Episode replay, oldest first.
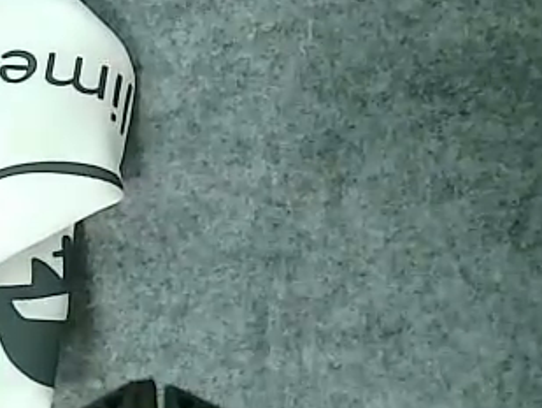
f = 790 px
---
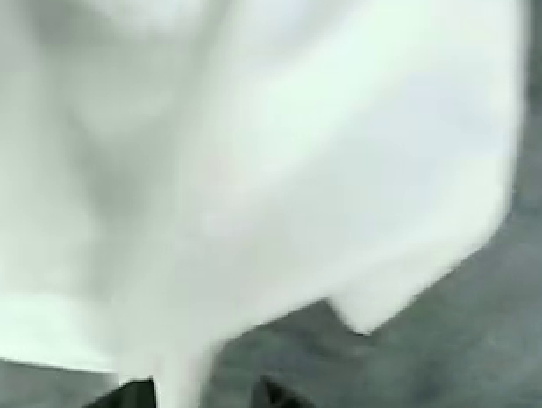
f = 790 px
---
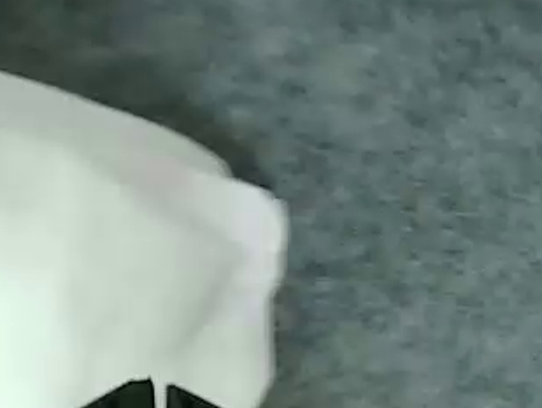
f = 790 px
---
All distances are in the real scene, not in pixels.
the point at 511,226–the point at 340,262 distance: 3.8 centimeters
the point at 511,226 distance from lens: 18.2 centimeters
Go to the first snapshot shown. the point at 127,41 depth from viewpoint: 27.2 centimeters
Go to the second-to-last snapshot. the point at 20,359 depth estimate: 20.4 centimeters
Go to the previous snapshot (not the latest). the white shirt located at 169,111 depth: 17.9 centimeters
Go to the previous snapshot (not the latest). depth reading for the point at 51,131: 18.9 centimeters
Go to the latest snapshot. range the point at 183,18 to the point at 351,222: 5.8 centimeters
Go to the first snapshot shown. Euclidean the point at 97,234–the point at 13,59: 6.4 centimeters
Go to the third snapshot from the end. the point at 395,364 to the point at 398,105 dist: 8.5 centimeters
